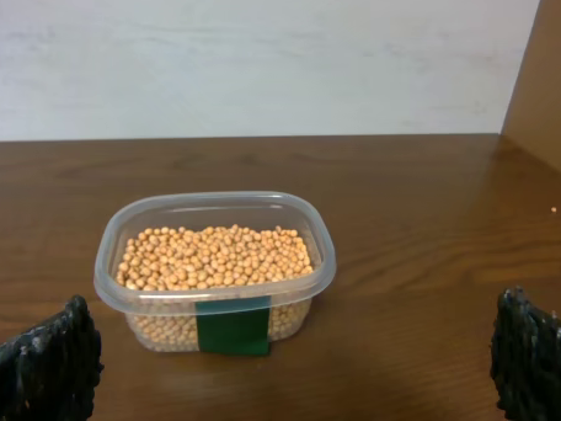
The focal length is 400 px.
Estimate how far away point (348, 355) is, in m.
0.286
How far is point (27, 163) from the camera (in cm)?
51.5
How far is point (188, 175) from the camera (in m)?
0.503
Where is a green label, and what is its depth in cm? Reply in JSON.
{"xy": [233, 330], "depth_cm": 25.9}
